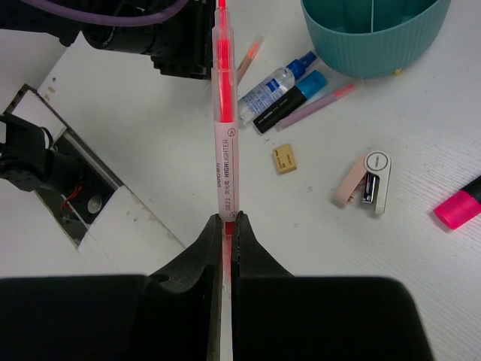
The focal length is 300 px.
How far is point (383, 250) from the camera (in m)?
0.310
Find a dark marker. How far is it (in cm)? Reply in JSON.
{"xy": [288, 101], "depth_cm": 38.3}
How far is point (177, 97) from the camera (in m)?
0.478
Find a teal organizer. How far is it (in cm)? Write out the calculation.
Location: (361, 53)
Opposite edges: (311, 39), (434, 39)
Size in the image = 434 - 311 = 123 px
Physical size ≈ 12.6 cm
Distance = focal length × physical size / size in the image = 300 × 12.6 / 123 = 30.7 cm
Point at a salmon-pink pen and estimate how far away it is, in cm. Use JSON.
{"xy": [226, 150], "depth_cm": 12.6}
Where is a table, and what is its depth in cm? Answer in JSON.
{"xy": [150, 173], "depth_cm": 46.0}
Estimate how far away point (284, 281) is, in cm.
3.3
